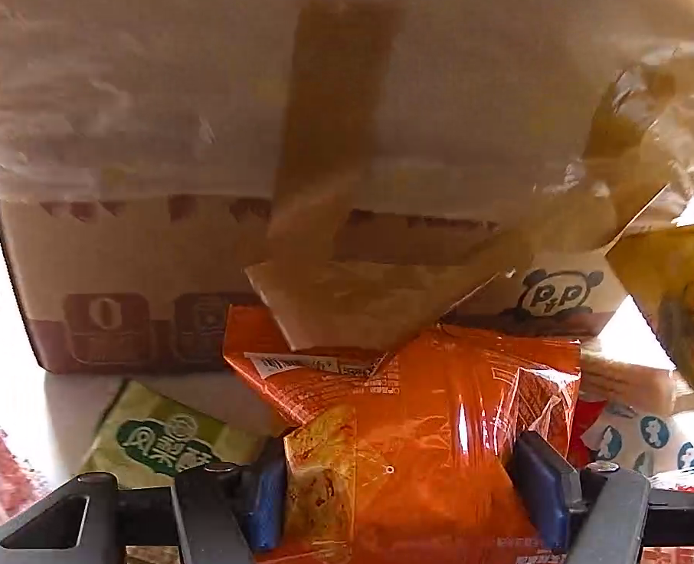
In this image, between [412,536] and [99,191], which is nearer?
[412,536]

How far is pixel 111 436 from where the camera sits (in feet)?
0.625

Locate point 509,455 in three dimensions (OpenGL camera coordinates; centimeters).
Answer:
(3.8, -4.1, -12.6)

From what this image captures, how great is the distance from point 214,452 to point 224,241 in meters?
0.075

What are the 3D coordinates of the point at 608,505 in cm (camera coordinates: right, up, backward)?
(4.2, -3.6, -8.1)

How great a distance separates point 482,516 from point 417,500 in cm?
1.5

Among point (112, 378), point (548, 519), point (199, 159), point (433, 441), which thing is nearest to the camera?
point (548, 519)

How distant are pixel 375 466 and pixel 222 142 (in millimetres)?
89

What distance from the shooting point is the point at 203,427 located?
20.0 centimetres

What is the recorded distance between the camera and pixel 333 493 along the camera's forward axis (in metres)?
0.122

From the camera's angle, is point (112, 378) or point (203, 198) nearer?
point (203, 198)

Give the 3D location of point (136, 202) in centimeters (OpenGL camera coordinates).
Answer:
(-6.0, 2.3, -15.4)

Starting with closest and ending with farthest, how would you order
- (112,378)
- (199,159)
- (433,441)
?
(433,441), (199,159), (112,378)

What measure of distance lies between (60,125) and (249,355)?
0.266ft

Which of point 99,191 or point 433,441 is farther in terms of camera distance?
point 99,191

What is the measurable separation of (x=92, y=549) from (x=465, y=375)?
9.6cm

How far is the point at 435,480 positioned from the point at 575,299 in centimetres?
12.8

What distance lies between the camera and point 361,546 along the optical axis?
0.118m

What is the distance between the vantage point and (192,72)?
0.129 meters

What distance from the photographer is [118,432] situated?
0.630ft

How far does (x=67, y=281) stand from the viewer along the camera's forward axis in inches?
6.61

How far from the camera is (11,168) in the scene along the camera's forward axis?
13.6 centimetres

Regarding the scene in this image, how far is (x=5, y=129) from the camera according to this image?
128mm
